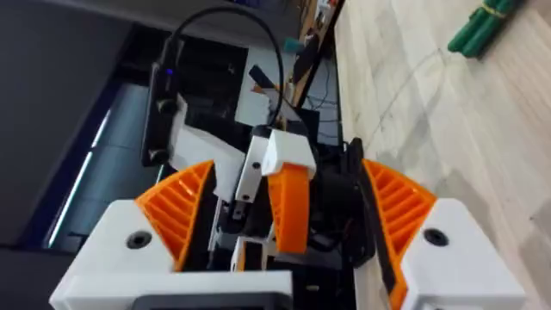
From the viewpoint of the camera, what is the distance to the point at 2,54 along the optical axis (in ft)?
7.961

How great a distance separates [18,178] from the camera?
2.213 m

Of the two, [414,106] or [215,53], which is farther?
[215,53]

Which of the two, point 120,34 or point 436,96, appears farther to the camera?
point 120,34

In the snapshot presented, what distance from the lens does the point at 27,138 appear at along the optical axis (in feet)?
7.536

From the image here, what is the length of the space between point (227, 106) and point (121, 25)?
112.7 centimetres

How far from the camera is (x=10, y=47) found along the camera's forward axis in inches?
96.56

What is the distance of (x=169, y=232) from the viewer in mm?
123

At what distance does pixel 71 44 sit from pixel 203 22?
3.547 feet

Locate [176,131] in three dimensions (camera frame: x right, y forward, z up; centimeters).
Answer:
(-11.4, 35.0, 2.1)

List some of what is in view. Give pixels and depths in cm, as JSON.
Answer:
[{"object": "dark-green vegetable", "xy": [482, 25], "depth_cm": 26.8}]

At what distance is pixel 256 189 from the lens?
315 millimetres

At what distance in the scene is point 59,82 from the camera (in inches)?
96.75

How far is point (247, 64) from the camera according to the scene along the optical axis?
116.01 inches

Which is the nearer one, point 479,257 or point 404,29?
point 479,257

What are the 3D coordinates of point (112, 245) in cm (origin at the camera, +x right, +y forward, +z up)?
(-5.9, 11.2, -3.4)

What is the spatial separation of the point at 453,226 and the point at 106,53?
302.5 cm

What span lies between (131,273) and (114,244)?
0.017 meters
